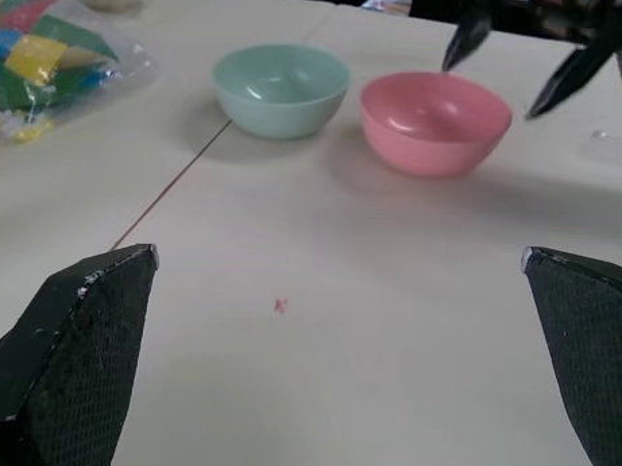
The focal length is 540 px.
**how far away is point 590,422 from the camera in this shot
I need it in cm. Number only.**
8.2

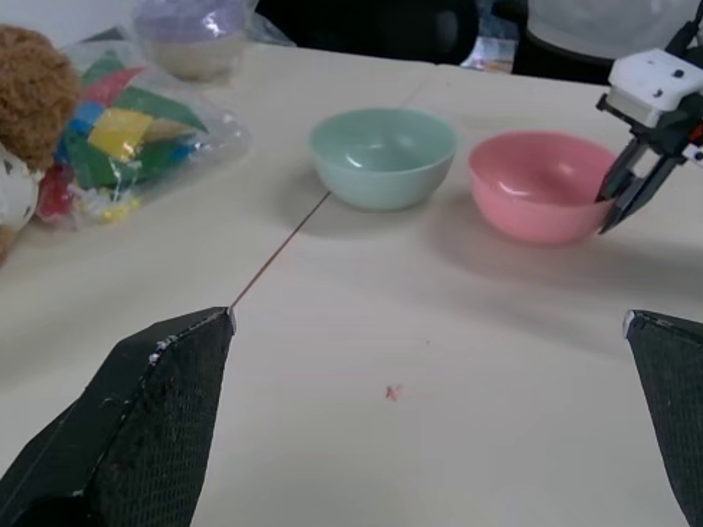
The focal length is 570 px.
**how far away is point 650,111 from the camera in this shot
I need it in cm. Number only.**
34.5

